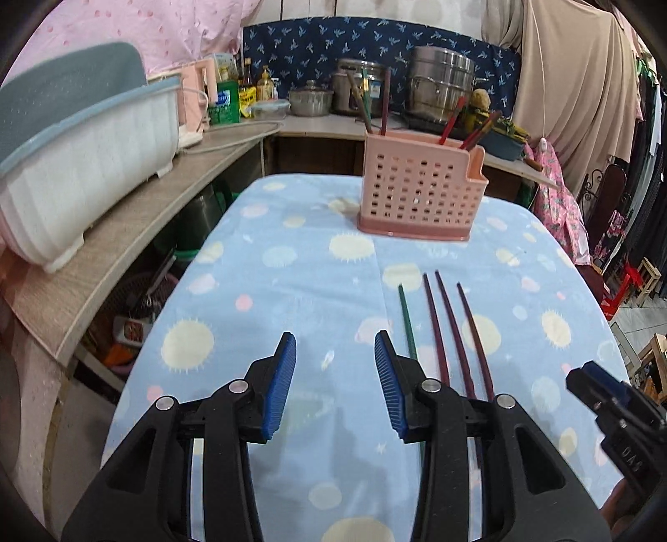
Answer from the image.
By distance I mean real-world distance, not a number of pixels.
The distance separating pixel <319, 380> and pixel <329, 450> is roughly 64 mm.
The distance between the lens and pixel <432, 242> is 364 mm.
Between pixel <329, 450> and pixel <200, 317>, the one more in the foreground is pixel <329, 450>.
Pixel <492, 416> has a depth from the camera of 58 mm.
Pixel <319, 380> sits 211 mm from the camera.
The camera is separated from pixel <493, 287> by 299 mm.
